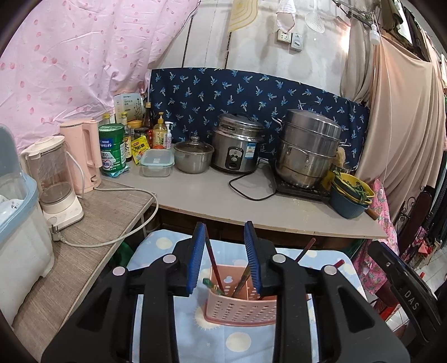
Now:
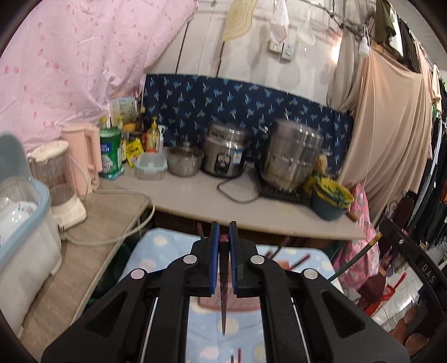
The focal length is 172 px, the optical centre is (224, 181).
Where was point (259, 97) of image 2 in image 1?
[271, 88]
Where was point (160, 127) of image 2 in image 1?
[167, 123]
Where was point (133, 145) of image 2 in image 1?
[139, 141]
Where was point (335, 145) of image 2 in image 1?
[352, 138]
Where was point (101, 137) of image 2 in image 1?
[101, 132]
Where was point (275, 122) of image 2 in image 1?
[290, 112]
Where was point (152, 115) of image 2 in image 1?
[159, 110]
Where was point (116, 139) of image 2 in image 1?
[119, 134]
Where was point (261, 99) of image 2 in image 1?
[273, 91]
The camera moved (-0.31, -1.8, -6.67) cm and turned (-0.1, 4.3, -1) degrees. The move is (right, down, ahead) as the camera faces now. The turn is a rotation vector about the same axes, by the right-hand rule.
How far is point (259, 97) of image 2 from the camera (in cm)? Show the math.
Match in image 1: (271, 88)
Lens distortion: too large to triangulate
Depth by eye ≈ 94.1 cm
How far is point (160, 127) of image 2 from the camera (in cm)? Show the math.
Match in image 1: (167, 123)
Lens distortion: too large to triangulate
Depth by eye ≈ 99.8 cm
